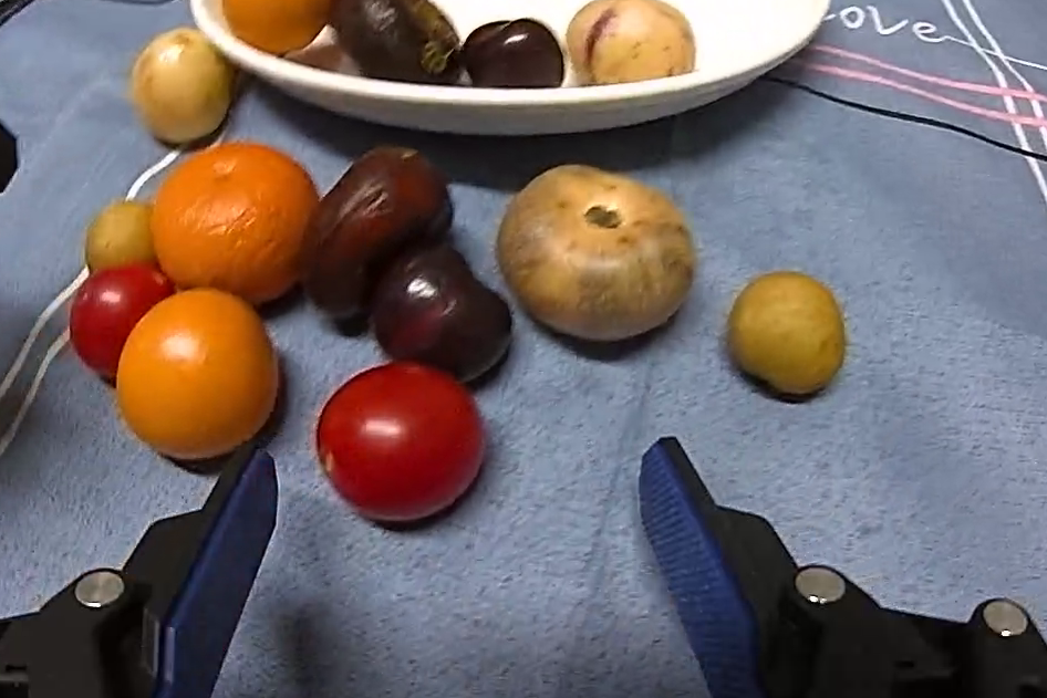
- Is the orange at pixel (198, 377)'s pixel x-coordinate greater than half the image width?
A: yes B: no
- B
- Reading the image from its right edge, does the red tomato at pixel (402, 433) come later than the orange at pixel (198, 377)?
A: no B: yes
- A
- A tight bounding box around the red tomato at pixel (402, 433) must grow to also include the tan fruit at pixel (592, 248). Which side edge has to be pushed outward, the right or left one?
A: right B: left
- A
